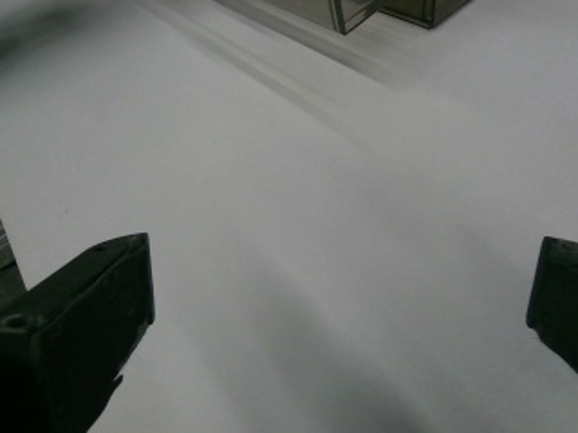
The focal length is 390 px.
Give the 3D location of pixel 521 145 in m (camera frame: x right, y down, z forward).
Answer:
(0.103, -0.032, 0.170)

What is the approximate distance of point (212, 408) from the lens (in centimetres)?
14.4

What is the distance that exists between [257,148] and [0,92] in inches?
9.57

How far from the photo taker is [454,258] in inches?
5.92

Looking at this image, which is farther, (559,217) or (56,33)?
(56,33)

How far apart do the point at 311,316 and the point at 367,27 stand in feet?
0.608

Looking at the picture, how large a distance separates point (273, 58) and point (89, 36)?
0.596 feet

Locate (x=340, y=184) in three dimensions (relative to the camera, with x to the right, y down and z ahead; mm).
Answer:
(24, -15, 183)

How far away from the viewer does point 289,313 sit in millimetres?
156

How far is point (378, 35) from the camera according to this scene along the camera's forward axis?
0.776ft

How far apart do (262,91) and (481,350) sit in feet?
0.583

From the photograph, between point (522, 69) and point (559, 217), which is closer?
point (559, 217)

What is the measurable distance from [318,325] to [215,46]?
211 millimetres

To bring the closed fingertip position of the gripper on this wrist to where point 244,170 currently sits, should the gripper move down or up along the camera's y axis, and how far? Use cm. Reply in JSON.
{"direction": "up", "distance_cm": 3.0}

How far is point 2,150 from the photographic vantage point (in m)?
0.269

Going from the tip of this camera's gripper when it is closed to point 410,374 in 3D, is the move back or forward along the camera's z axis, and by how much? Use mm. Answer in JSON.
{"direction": "forward", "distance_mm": 21}

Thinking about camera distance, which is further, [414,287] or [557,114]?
[557,114]

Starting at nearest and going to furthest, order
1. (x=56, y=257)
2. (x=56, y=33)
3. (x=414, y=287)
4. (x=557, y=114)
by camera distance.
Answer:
1. (x=414, y=287)
2. (x=557, y=114)
3. (x=56, y=257)
4. (x=56, y=33)

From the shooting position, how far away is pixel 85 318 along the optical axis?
67 millimetres

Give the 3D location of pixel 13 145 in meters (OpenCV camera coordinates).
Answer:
(-0.186, -0.048, 0.269)

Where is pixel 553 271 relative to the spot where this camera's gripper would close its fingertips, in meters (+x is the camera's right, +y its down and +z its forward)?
(0.042, 0.005, -0.035)

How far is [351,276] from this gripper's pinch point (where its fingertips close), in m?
0.050

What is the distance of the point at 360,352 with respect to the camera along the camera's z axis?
14.1cm

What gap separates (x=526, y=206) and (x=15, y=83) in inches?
14.45

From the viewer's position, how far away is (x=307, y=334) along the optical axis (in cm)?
14.9

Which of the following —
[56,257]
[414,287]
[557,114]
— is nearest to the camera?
[414,287]

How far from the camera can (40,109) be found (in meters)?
0.285
